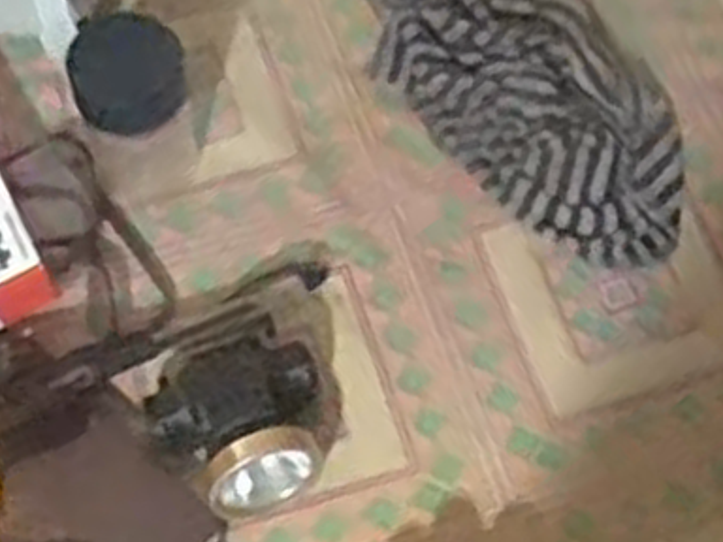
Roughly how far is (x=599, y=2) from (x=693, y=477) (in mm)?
246

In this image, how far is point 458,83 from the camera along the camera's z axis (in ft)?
2.195

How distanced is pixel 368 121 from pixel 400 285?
8.7 cm

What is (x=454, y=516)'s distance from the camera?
589 millimetres

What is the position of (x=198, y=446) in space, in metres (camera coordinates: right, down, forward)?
(-0.066, 0.071, 0.577)

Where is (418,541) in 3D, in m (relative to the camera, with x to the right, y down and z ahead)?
(0.023, 0.110, 0.584)

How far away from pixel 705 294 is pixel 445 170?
0.130m

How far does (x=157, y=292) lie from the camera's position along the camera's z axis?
63.8 centimetres

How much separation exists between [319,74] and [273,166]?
5.6 centimetres

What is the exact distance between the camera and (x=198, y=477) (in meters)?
0.574

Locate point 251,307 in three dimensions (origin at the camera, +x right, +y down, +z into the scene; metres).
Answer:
(-0.048, 0.016, 0.620)

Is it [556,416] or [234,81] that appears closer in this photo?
[556,416]

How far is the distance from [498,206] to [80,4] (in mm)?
219

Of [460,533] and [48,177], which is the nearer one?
[460,533]

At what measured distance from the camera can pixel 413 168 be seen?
0.668 meters

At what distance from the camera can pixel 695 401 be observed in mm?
610

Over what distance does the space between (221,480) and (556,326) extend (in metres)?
0.164

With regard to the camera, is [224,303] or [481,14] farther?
[481,14]

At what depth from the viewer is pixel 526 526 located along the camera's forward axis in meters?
0.587

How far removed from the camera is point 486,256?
2.120ft

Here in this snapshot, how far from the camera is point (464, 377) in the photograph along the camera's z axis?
618 millimetres
